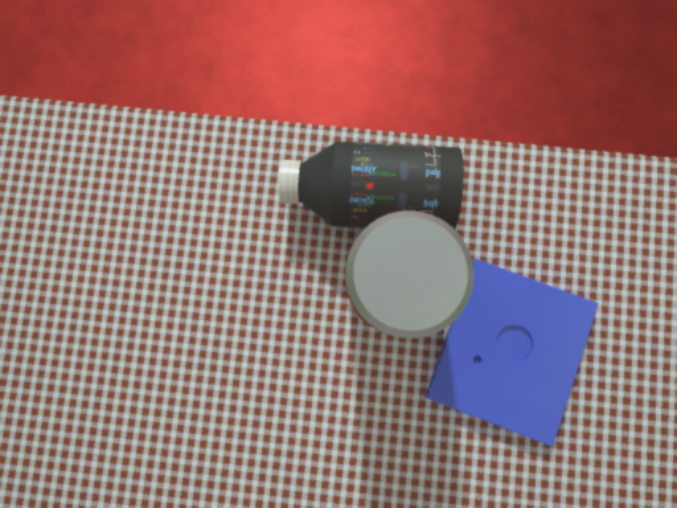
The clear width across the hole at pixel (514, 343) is 1.0 inches.
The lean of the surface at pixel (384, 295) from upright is 90 degrees.
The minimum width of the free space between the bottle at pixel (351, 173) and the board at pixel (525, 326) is 1.1 inches.
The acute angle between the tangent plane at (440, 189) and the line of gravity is 76 degrees.
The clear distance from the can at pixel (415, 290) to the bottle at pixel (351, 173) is 0.2 inches.
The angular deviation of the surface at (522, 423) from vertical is 90 degrees.
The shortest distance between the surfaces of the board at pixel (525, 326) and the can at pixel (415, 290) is 0.6 inches.
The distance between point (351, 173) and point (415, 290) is 4.2 inches.
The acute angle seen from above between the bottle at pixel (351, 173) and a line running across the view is 3 degrees.
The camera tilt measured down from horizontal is 83 degrees.
